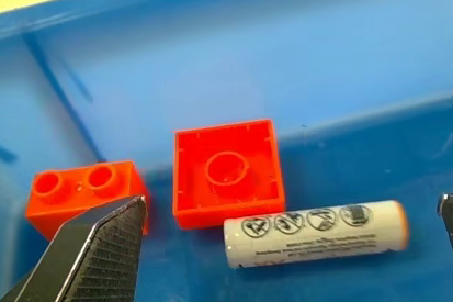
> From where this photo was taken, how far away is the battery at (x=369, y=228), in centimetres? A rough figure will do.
12 centimetres, roughly.
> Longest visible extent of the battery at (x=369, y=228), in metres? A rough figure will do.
Somewhere around 0.05 metres.
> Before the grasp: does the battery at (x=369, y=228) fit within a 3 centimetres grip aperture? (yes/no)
Yes.
